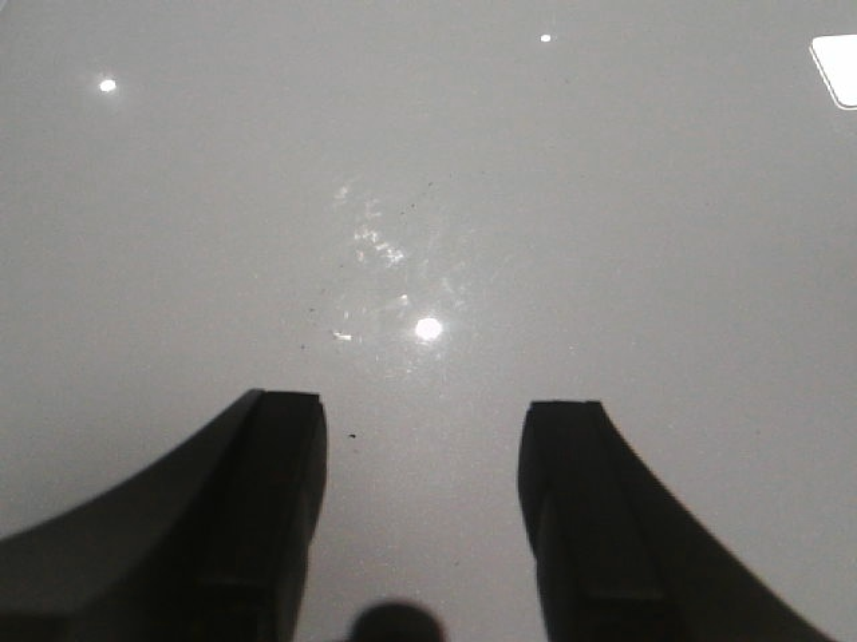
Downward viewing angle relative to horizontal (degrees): 58
